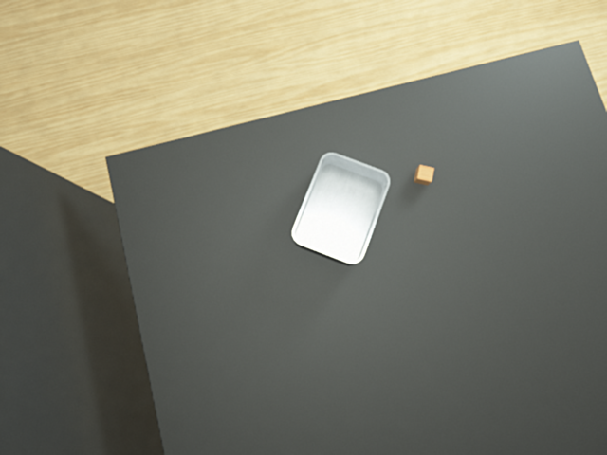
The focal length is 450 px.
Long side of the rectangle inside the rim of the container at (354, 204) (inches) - 6.4in
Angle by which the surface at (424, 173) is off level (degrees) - 1°
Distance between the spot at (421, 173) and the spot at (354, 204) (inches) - 5.2in
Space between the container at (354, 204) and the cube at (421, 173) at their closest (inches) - 2.2in
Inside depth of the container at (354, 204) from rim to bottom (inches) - 2.2in
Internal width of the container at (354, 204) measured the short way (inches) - 4.7in
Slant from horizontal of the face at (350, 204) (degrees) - 0°
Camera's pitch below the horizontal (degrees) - 81°
